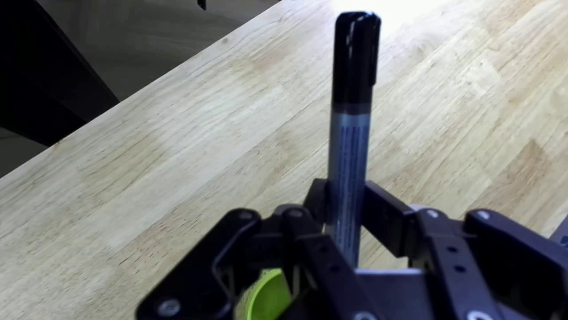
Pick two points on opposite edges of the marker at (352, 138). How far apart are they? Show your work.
Actual span ≈ 1.8 cm
Endpoints: (329, 137), (369, 140)
Span in pixels = √((369 − 329)² + (140 − 137)²) = 40 px
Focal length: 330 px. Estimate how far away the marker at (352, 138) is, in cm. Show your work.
Depth = focal length × actual span / span in pixels = 330 × 1.8 / 40 = 14.8 cm
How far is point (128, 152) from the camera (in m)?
0.378
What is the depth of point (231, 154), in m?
0.404
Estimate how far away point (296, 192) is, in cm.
41.3
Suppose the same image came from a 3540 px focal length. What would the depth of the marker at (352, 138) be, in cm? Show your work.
Depth = focal length × actual span / span in pixels = 3540 × 1.8 / 40 = 159.3 cm
